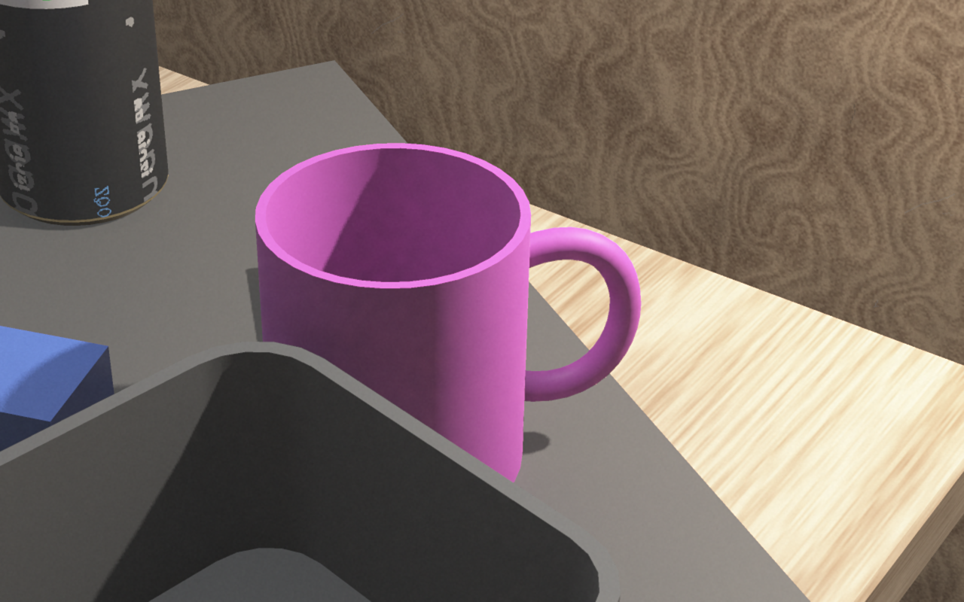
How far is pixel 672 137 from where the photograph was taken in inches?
38.66

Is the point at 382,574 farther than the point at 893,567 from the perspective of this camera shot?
No

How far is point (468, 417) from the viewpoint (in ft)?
1.783

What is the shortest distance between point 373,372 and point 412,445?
48 millimetres

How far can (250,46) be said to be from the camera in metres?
1.140

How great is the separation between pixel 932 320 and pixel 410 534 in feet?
1.666

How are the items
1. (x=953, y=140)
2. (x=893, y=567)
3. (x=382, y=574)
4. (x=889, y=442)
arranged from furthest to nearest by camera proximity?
(x=953, y=140) > (x=889, y=442) > (x=893, y=567) > (x=382, y=574)

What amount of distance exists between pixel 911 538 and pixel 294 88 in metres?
0.354

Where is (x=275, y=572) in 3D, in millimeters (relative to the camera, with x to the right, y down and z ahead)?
(-61, 80, 541)

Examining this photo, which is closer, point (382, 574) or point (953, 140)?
point (382, 574)

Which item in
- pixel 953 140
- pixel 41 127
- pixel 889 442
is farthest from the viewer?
pixel 953 140

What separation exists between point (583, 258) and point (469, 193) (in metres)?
0.044

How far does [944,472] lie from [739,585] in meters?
0.090

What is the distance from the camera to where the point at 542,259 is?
21.82 inches

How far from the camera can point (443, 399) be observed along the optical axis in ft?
1.754

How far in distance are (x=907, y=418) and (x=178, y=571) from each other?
245 mm

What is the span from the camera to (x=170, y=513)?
0.521m

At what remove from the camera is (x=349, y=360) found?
20.66 inches

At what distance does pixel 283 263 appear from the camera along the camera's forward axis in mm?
520

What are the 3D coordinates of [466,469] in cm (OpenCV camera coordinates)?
(-0.4, 4.3, 46.9)

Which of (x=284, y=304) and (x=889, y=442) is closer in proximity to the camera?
(x=284, y=304)

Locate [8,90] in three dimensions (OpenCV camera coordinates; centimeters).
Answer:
(-17.2, -7.6, 66.9)

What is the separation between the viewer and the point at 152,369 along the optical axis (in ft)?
2.057
